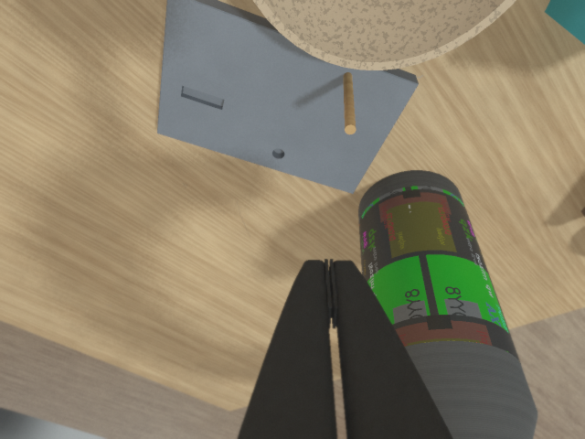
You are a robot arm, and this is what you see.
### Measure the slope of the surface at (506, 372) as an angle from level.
90°

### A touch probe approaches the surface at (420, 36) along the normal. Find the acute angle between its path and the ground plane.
32°

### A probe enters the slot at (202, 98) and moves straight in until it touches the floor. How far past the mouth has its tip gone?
0.004 m

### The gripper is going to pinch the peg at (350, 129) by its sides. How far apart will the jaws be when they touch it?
0.004 m

